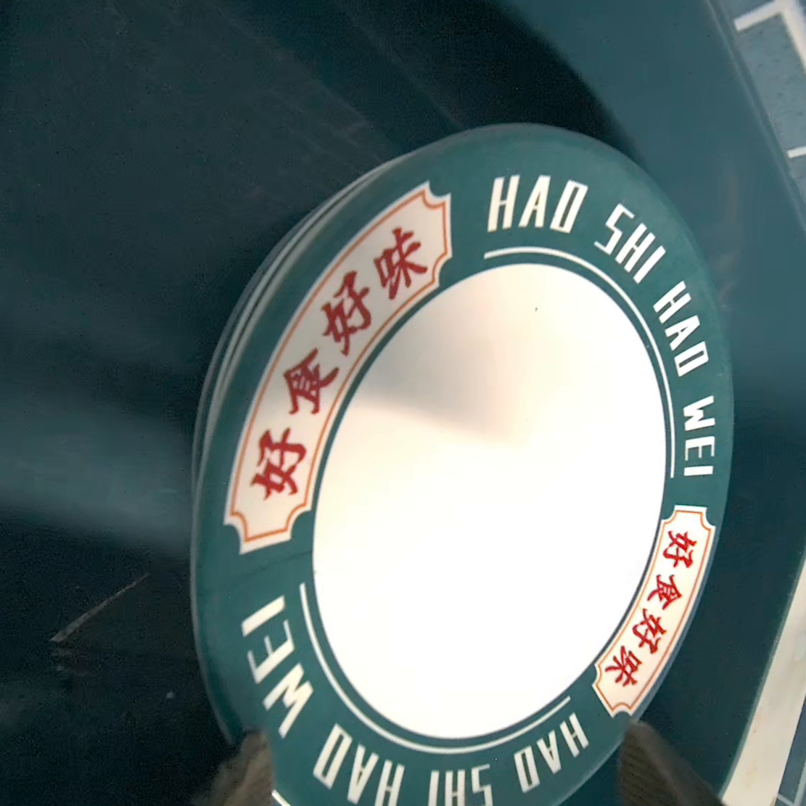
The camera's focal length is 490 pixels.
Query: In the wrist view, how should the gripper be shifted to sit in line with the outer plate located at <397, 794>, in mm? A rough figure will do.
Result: left: 11; down: 38
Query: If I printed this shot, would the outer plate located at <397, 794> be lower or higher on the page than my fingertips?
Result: lower
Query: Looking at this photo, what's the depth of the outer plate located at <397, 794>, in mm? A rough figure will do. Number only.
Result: 125
